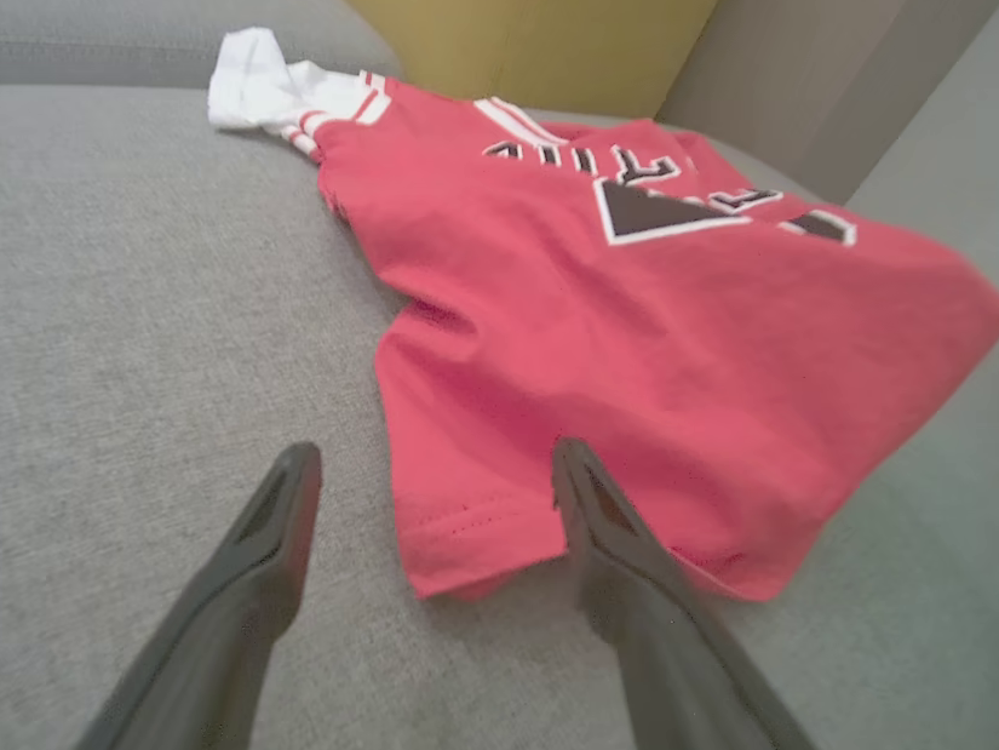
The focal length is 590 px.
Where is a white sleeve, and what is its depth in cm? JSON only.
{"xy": [269, 92], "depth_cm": 29.6}
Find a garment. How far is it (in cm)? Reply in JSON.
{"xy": [678, 316], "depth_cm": 18.5}
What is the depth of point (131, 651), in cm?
12.4
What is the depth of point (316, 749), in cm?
12.5
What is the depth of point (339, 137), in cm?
26.7
